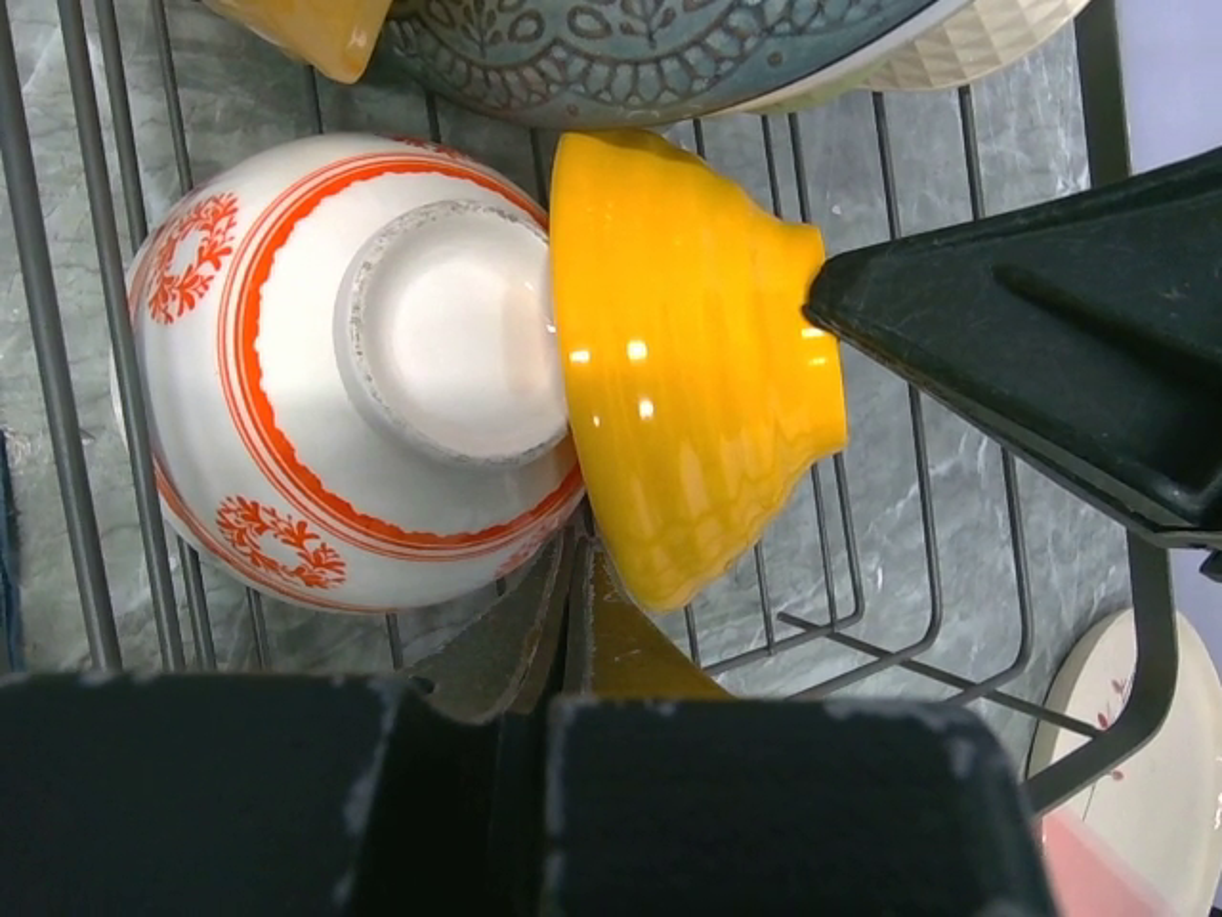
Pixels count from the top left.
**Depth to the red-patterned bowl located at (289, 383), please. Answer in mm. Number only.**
125

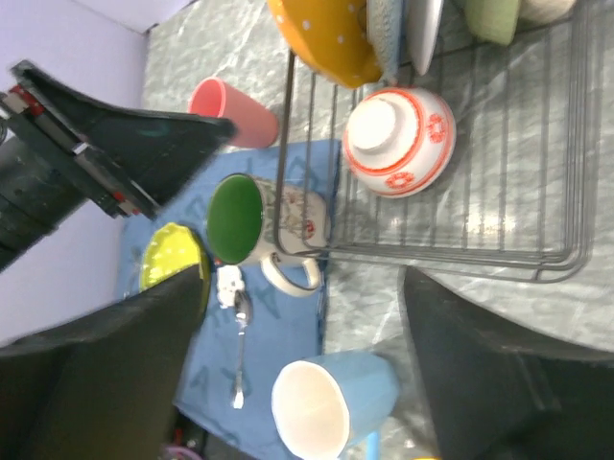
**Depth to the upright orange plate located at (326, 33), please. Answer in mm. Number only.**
333

